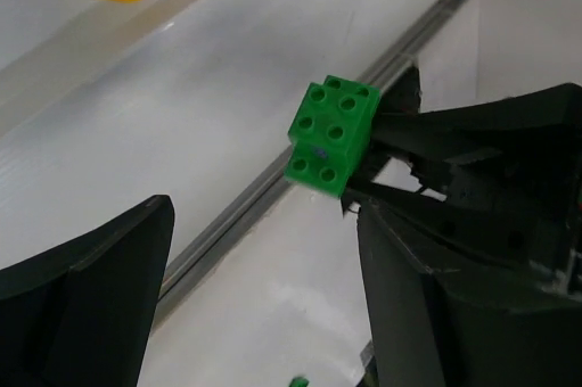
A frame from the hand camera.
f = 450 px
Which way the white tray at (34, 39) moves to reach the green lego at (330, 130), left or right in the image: right.
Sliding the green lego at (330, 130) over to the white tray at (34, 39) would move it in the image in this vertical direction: up.
